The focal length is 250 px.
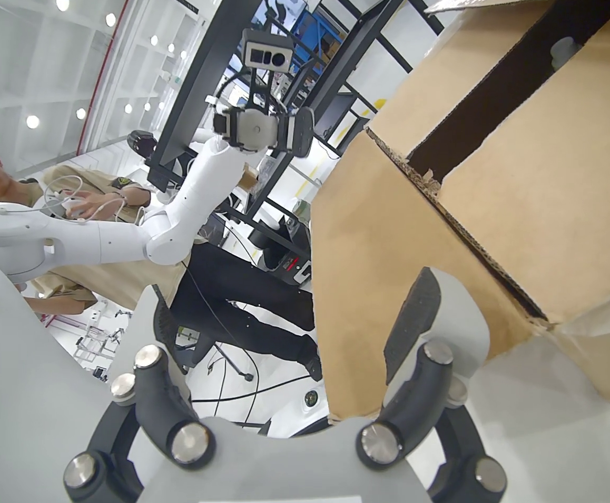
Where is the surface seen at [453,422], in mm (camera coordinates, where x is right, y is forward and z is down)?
(47, 79, 55)

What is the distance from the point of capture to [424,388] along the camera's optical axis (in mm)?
70

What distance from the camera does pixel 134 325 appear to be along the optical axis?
0.090 metres

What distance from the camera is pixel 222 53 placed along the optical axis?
753 millimetres

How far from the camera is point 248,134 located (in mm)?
363

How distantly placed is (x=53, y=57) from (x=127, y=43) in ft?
3.808

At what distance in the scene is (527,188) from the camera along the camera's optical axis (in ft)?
0.445

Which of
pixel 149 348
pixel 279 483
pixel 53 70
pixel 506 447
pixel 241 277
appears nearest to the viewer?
pixel 279 483

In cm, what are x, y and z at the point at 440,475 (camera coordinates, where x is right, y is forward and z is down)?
(4.1, 7.3, 6.8)

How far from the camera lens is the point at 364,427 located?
2.40 inches

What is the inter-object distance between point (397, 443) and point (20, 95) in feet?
18.123

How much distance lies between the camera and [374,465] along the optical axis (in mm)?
55

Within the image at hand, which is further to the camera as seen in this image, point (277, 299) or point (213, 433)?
point (277, 299)

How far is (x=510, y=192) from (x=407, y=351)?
0.117m

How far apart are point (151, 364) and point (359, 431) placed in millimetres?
62

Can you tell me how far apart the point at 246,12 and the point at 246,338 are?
3.839 feet

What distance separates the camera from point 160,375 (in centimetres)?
7.2

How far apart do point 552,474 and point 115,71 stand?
20.616 ft

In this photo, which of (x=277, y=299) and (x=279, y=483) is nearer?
(x=279, y=483)

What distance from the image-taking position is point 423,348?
7.8 centimetres

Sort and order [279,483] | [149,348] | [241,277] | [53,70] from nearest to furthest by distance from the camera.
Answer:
[279,483] → [149,348] → [241,277] → [53,70]

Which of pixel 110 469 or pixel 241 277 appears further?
pixel 241 277

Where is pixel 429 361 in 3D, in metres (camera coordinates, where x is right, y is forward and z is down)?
(0.036, 0.075, 0.033)
